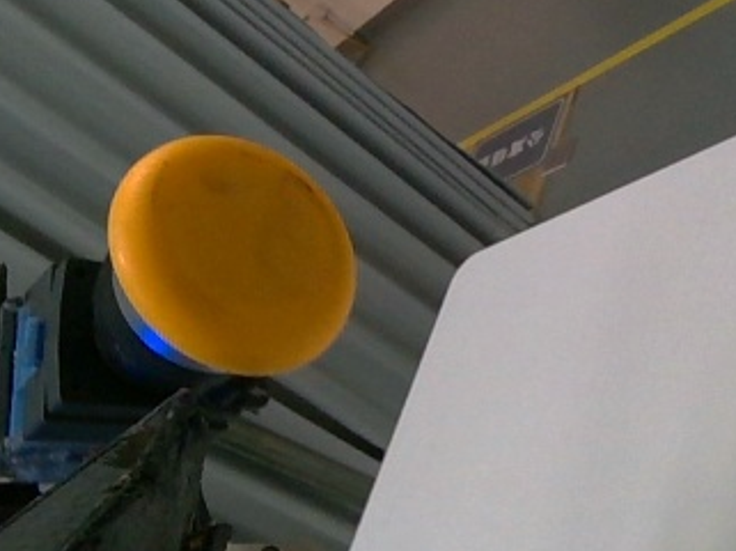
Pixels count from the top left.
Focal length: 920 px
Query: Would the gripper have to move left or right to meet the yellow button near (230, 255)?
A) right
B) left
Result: B
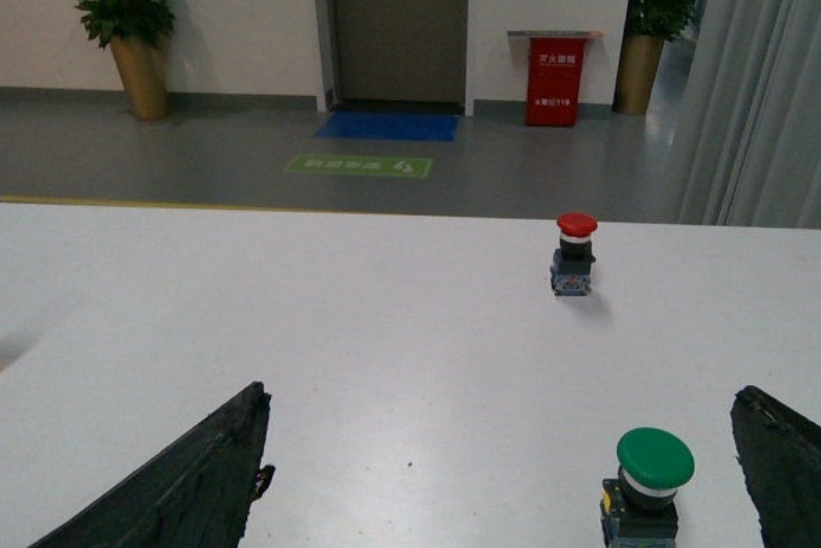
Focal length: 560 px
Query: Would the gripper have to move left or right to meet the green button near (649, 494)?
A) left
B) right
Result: B
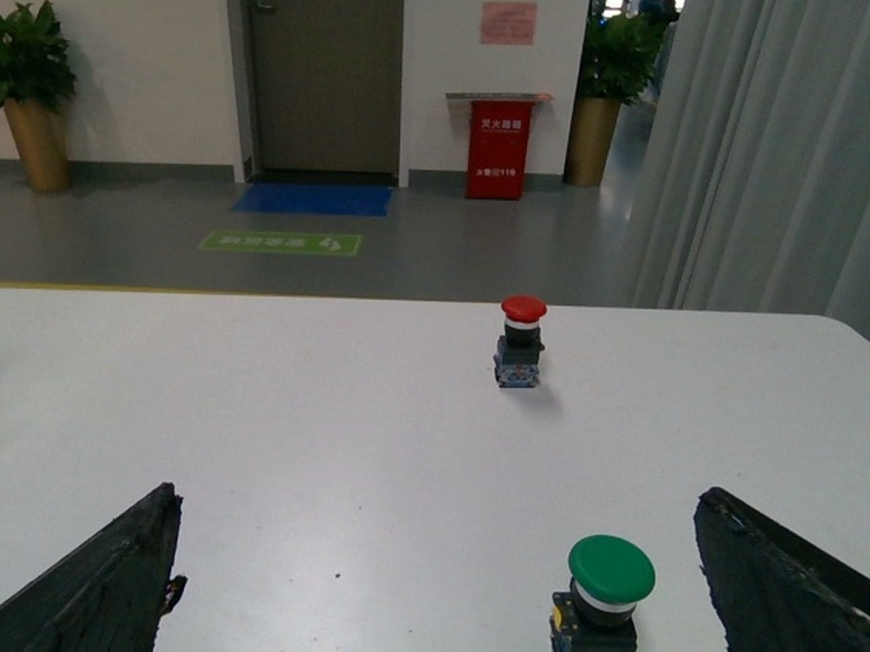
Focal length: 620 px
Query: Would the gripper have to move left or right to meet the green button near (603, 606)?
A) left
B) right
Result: B
